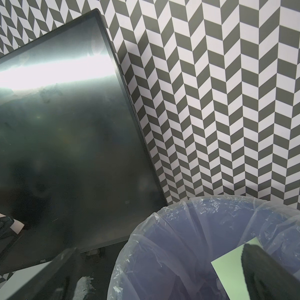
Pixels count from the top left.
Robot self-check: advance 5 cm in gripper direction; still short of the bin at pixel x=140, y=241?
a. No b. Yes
b.
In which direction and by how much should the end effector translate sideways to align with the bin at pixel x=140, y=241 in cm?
Left 1.4 cm
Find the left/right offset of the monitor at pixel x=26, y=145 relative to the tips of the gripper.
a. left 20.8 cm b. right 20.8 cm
a.
